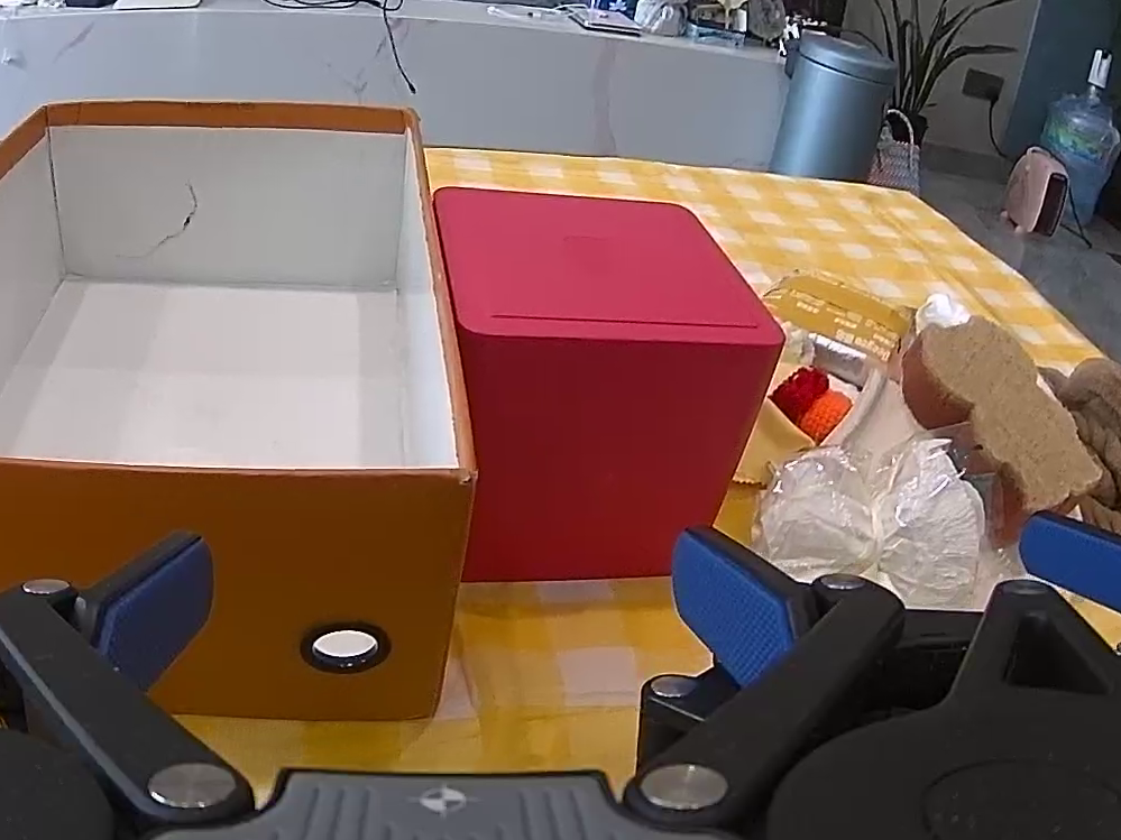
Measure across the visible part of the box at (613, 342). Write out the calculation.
Actual size ~ 15.5 cm
Endpoints: (604, 199), (629, 575)
Apparent size = sqrt((629 - 604)**2 + (575 - 199)**2) = 377 px
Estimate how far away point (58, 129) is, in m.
0.409
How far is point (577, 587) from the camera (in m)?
0.318
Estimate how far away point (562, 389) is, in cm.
26.7
